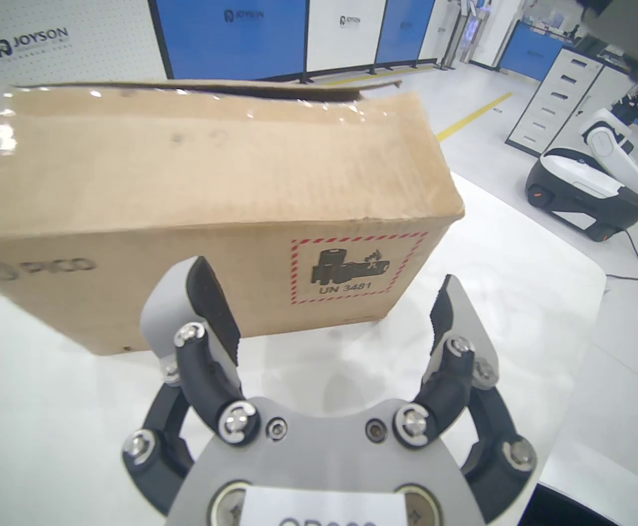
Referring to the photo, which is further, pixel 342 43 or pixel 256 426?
pixel 342 43

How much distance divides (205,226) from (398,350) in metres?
0.236

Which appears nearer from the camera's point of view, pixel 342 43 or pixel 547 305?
pixel 547 305

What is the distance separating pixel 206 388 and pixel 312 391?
0.182m

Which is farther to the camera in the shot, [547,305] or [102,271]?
[547,305]

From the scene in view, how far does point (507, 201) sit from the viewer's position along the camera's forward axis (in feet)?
5.401

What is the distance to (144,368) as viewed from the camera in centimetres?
21.8

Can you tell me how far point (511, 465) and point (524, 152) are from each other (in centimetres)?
313.1

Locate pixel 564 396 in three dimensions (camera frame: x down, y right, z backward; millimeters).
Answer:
(156, 280, -251)

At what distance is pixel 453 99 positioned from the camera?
3.077m

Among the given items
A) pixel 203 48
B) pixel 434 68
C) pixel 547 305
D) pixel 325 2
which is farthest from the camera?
pixel 434 68

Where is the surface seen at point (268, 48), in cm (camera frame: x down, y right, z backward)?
(-201.0, -52.5, -212.7)

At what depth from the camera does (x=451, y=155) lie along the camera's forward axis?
78.96 inches

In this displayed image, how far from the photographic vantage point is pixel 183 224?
0.412ft

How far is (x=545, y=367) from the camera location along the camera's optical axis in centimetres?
27.3

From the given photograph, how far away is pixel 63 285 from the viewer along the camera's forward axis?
0.140m

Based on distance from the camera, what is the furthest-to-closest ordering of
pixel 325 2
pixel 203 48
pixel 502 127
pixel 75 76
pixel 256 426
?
pixel 502 127, pixel 325 2, pixel 203 48, pixel 75 76, pixel 256 426

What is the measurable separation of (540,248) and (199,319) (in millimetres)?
528

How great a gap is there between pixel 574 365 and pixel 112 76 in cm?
256.3

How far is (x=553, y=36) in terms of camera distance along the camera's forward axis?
4.087 metres

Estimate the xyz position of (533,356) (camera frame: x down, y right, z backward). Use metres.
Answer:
(0.116, 0.259, -0.281)

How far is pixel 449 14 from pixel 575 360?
569.9 cm

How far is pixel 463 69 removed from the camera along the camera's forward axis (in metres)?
4.465
